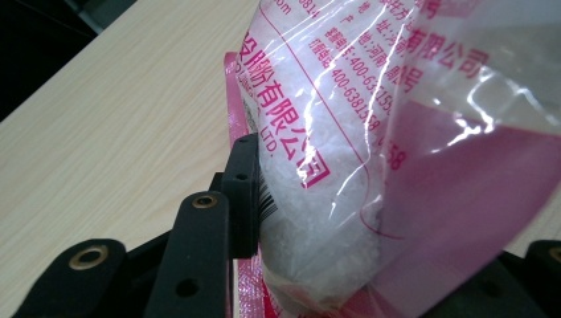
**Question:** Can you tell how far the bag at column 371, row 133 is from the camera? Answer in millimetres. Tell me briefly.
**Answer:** Somewhere near 82 mm.

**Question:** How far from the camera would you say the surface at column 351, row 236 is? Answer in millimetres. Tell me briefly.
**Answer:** Roughly 72 mm from the viewpoint.

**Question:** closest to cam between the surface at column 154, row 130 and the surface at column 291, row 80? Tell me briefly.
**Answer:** The surface at column 291, row 80 is nearer the lens.

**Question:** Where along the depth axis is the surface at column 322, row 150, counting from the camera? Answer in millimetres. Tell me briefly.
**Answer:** 85 mm or so.

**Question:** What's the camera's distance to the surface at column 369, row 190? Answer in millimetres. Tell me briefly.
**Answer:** It's roughly 75 mm from the lens.

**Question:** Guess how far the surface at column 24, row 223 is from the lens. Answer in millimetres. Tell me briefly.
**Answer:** Looks like 249 mm.

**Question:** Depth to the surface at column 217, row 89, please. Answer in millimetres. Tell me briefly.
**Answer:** The surface at column 217, row 89 sits about 241 mm away.

